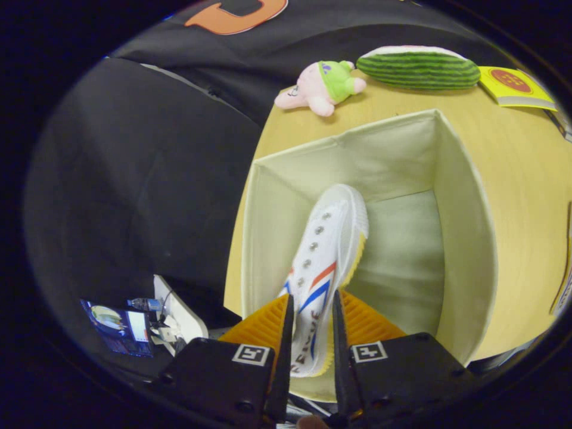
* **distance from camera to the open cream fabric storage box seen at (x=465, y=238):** 4 in
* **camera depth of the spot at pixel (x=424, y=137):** 5 in
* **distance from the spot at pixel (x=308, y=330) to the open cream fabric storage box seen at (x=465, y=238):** 6 in
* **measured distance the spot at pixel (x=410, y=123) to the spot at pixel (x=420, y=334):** 7 in
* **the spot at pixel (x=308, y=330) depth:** 5 in
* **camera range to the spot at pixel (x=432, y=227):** 8 in
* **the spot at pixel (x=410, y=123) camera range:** 5 in
